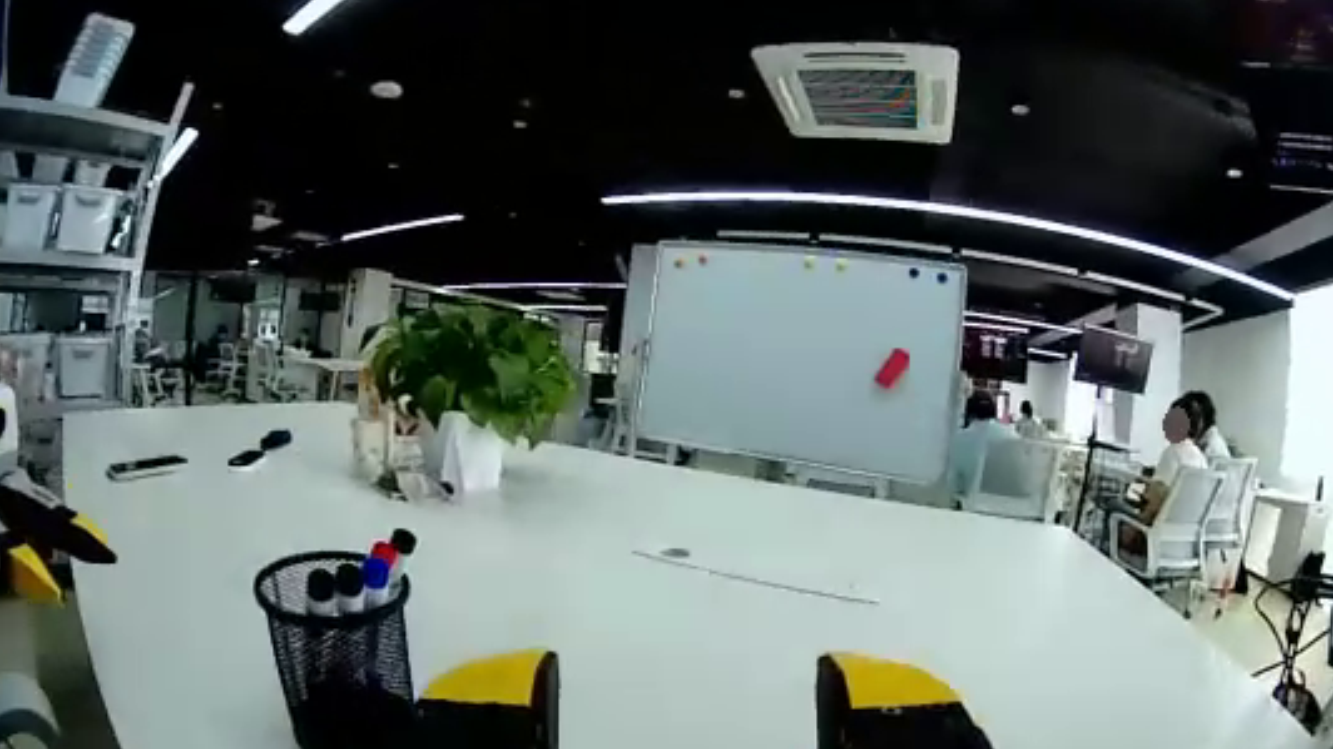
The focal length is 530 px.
Q1. in the frame, does the pen holder at x=342, y=665 sit left or right of the whiteboard at x=770, y=334?
A1. left

Q2. If the whiteboard at x=770, y=334 stays put, does the pen holder at x=342, y=665 need a nudge closer to the camera or farther from the camera to meet it?
A2. farther

Q3. Is a finger opening of 140 centimeters wide enough for the whiteboard at x=770, y=334? (yes/no)
A3. yes

Q4. Image question: is the whiteboard at x=770, y=334 up or down from the pen holder at x=342, y=665?
A4. up

